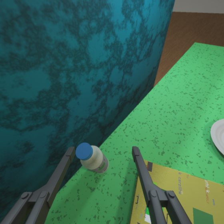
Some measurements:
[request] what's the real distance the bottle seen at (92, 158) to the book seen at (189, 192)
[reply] 22.9 centimetres
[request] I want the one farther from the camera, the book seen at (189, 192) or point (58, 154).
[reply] point (58, 154)
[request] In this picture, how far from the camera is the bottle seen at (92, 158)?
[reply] 20.6 centimetres
